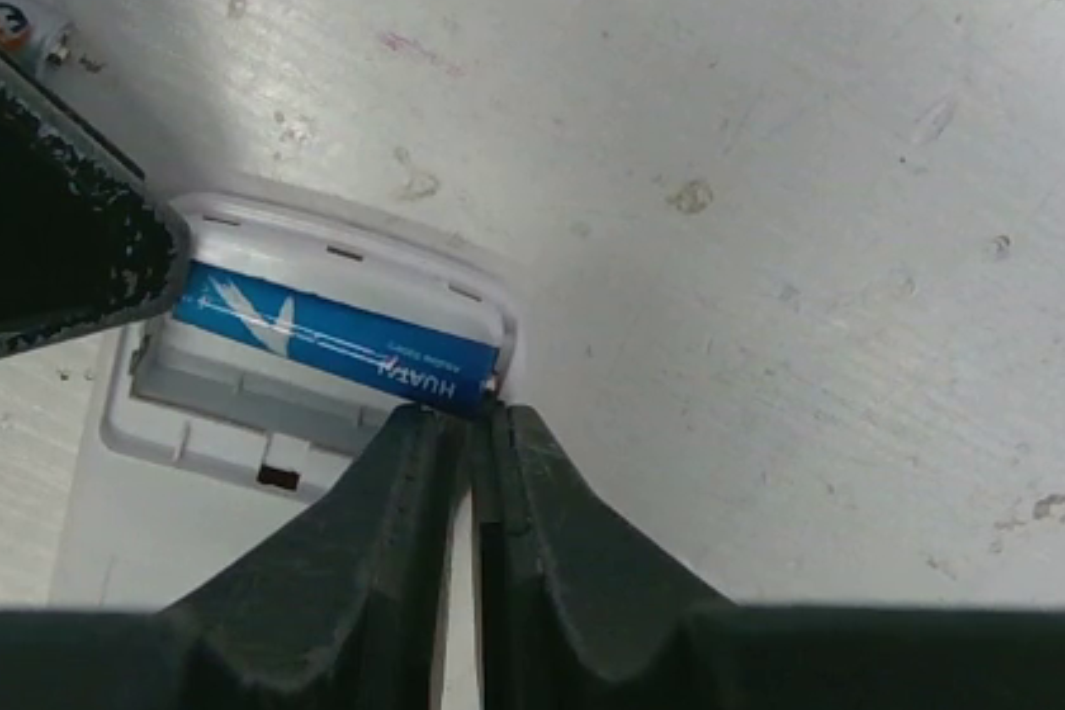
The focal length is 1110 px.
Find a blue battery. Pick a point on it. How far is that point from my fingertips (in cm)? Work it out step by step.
Where the fingertips would meet: at (456, 417), depth ≈ 14.9 cm
Blue battery: at (417, 361), depth ≈ 14.2 cm
Ahead = object depth − fingertip depth = 14.2 − 14.9 = -0.7 cm
Right of the fingertips ≈ -0.5 cm
Down from the fingertips ≈ -0.8 cm
Straight-line distance = √(ahead² + right² + down²) = √((-0.7)² + (-0.5)² + (-0.8)²) = 1.2 cm
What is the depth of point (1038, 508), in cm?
16.8
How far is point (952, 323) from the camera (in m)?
0.16
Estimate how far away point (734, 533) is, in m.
0.17
